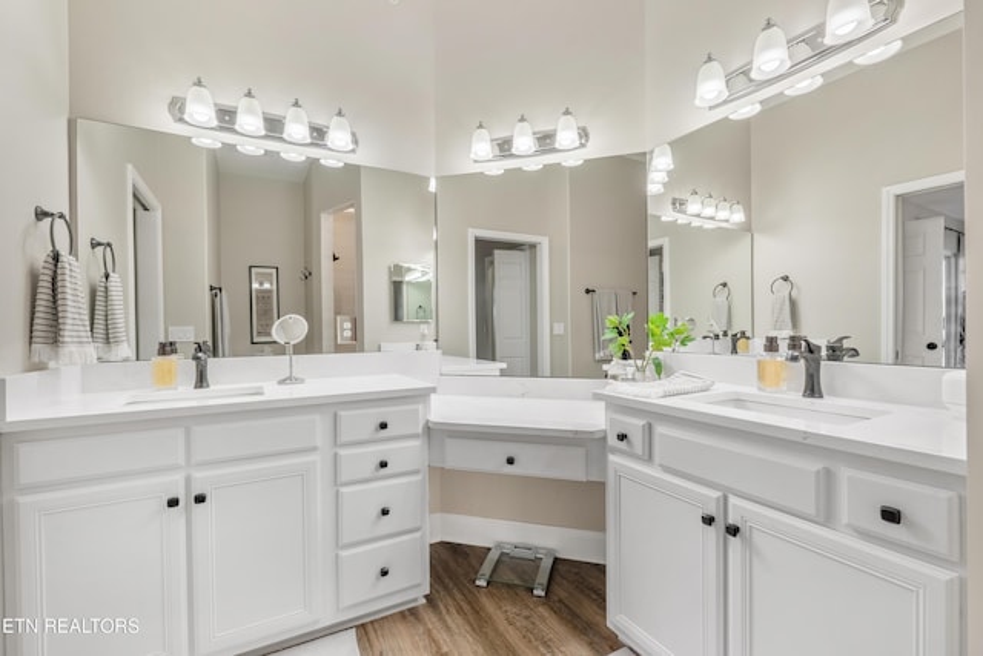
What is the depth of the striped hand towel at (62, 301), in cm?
152.5
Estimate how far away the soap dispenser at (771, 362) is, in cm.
163.5
